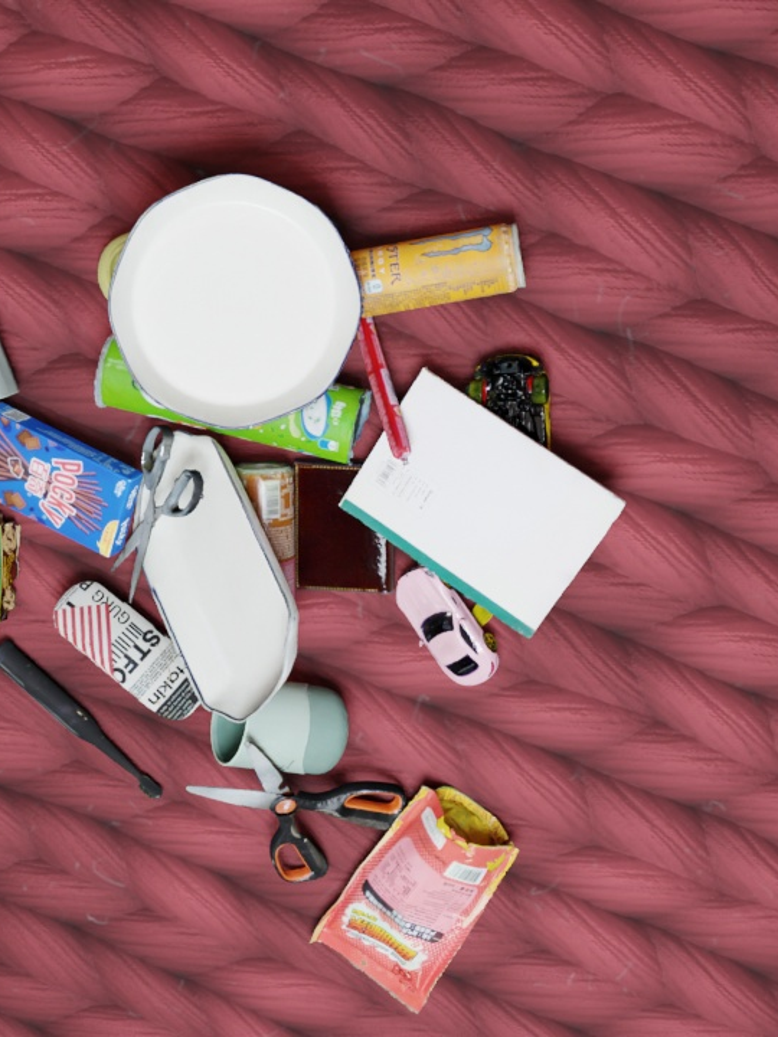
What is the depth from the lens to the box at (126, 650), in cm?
125.2
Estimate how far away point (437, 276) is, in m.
1.102
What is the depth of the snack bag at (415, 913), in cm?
125.2
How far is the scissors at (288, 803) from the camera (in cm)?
121.3
